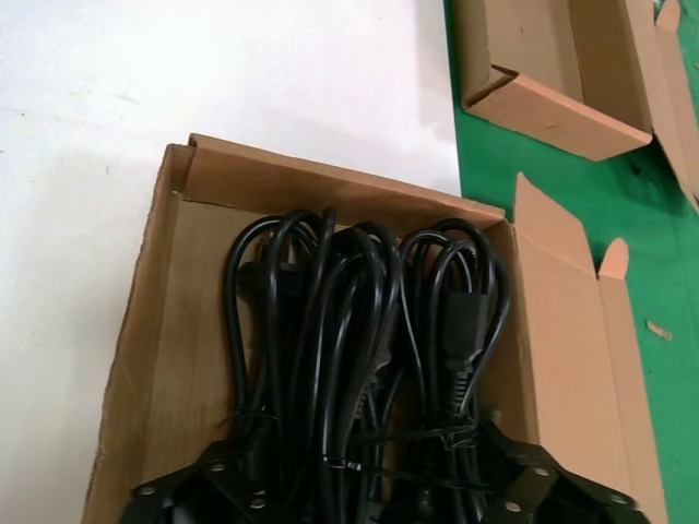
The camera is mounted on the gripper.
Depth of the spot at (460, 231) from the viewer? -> 0.237 m
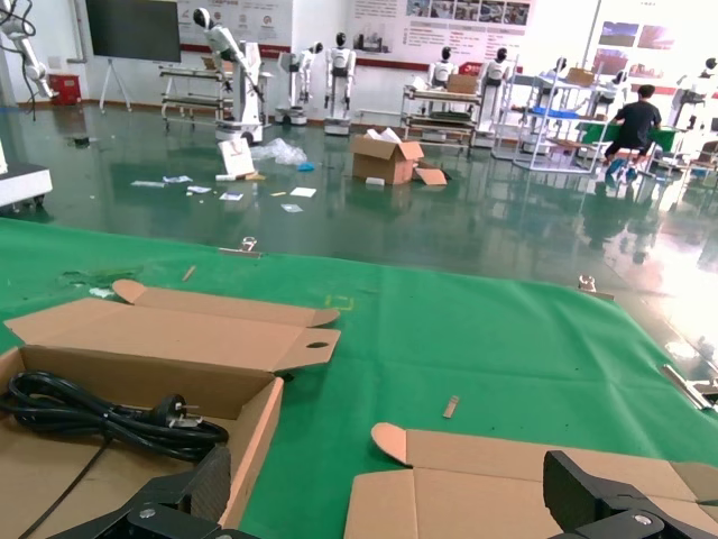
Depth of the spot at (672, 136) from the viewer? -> 4.532 m
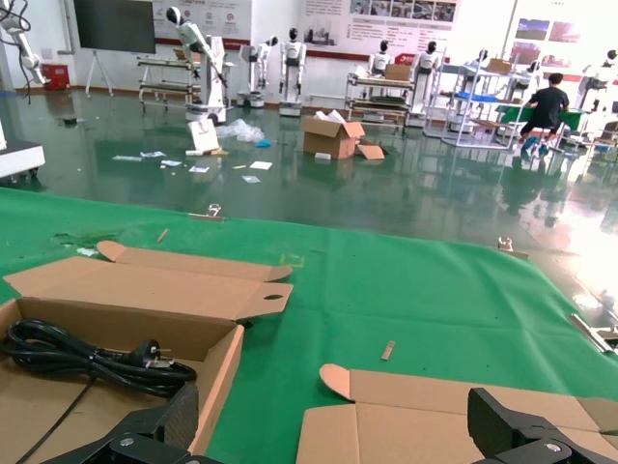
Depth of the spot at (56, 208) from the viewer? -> 0.725 m
